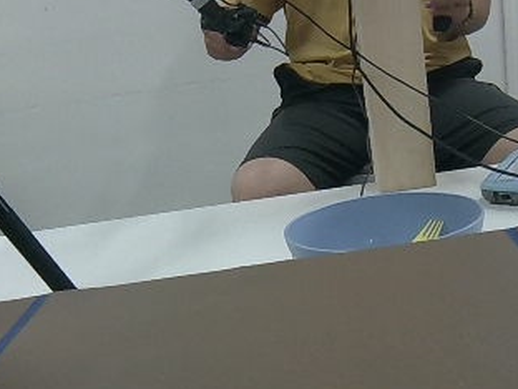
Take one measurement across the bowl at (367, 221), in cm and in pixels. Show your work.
Actual span ≈ 19.6 cm
Edge pixels: (284, 234), (480, 206)
Span in the image = √((480 − 284)² + (234 − 206)²) = 198 px
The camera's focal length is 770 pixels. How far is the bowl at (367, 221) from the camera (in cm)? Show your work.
Depth = focal length × actual span ÷ span in the image = 770 × 19.6 ÷ 198 = 76.2 cm
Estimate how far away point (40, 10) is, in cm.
230.3
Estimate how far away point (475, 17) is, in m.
1.599
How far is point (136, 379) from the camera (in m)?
0.480
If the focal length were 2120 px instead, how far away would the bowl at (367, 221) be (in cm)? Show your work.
Depth = focal length × actual span ÷ span in the image = 2120 × 19.6 ÷ 198 = 209.9 cm
